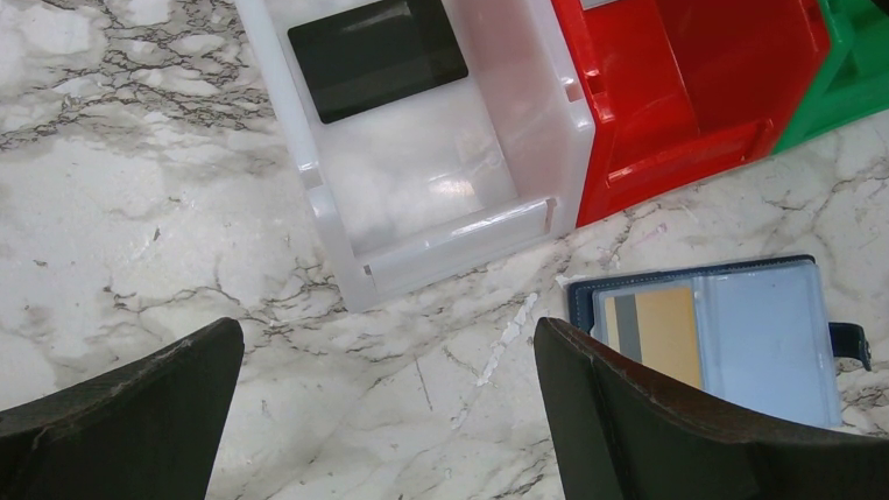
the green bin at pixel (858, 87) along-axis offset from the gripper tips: 15.5 centimetres.
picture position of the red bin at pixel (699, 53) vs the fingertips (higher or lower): Higher.
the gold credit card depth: 27.9 centimetres.
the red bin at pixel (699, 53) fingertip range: 24.7 centimetres.
